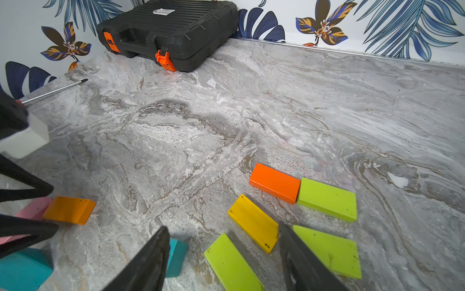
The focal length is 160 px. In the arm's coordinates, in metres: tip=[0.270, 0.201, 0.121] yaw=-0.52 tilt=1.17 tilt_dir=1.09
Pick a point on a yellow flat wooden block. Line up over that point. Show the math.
Yellow flat wooden block: pixel (253, 222)
Spot straight below the gripper: (234, 260)
Offset right in the image ≈ 0.023 m
Offset up in the image ≈ 0.034 m
Image right, in the arm's axes = (cos(yaw), sin(yaw)) = (cos(-0.52), sin(-0.52)) = (0.868, -0.497)
Image up, in the arm's axes = (-sin(yaw), cos(yaw)) = (0.497, 0.868)
Move = offset right · image right + offset up · image up = 0.023 · (0.868, -0.497) + 0.034 · (0.497, 0.868) = (0.037, 0.018) m
New position = tip + move = (0.270, 0.201) + (0.037, 0.018) = (0.307, 0.219) m
Distance to move = √(0.037² + 0.018²) = 0.041 m
Lined up before moving (within 0.02 m)? 0.041 ≥ 0.02, so no
